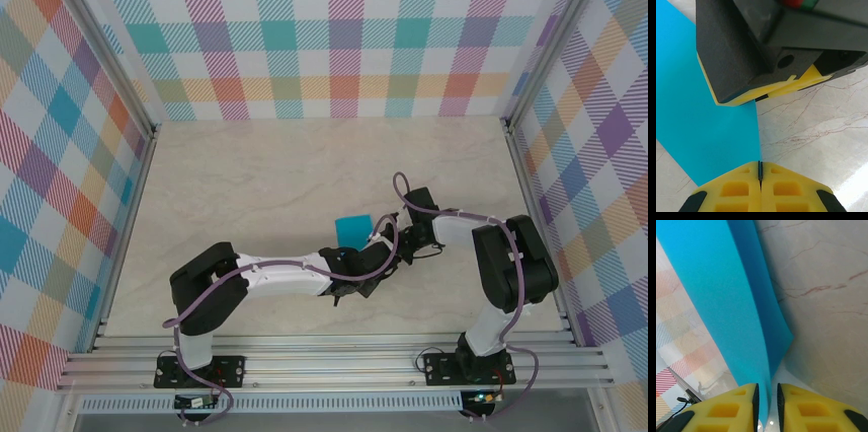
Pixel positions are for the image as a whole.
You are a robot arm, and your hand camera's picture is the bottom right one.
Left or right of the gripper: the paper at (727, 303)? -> left
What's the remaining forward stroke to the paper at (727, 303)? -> around 30 millimeters
